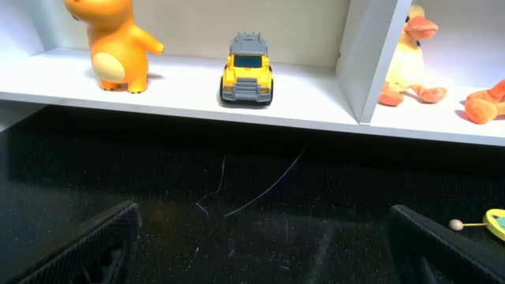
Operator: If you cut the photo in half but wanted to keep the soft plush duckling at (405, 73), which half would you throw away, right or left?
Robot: Left
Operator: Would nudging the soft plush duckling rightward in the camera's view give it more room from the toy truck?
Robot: Yes
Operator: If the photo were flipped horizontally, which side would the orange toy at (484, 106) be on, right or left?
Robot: Left
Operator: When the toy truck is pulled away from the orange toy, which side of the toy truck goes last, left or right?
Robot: Right
